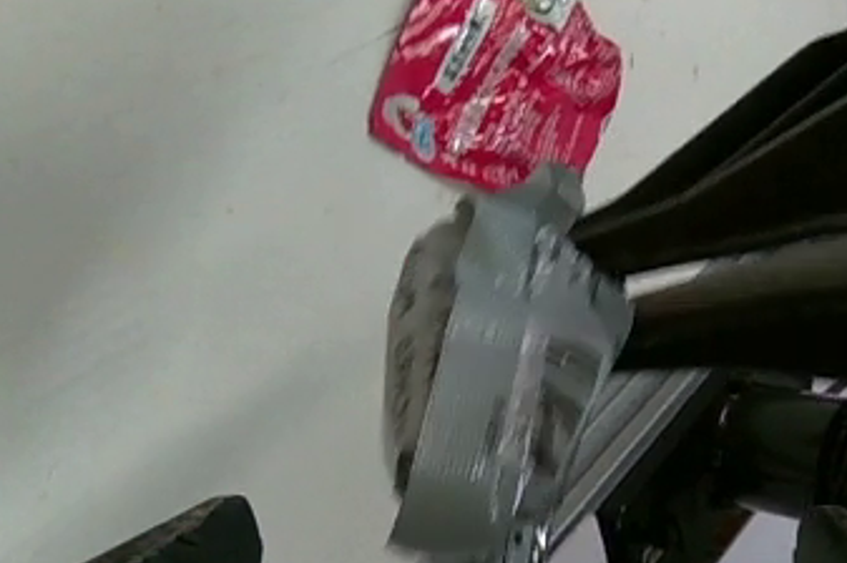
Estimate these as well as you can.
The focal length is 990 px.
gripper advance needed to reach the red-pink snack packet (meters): 0.198
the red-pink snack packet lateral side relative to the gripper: left
